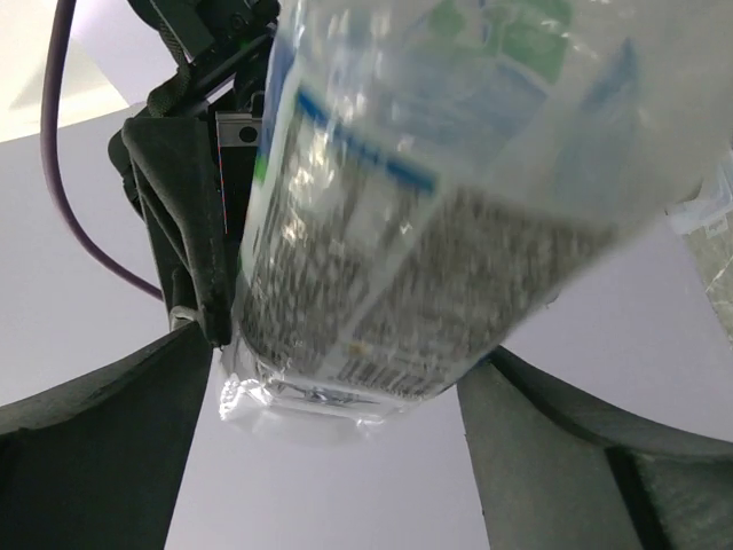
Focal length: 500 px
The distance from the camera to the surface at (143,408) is 10.0cm.
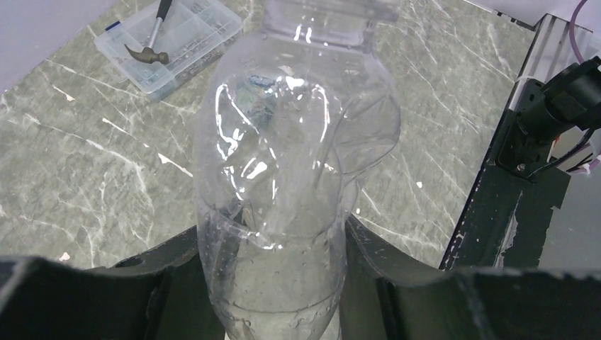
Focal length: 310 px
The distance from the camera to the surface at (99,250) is 40.3cm.
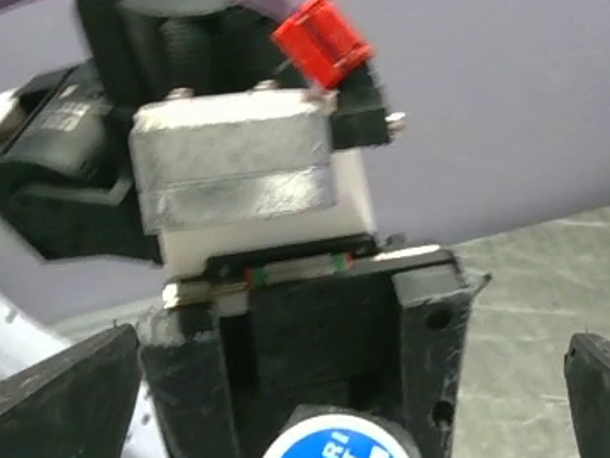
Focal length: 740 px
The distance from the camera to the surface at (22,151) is 30.4cm.
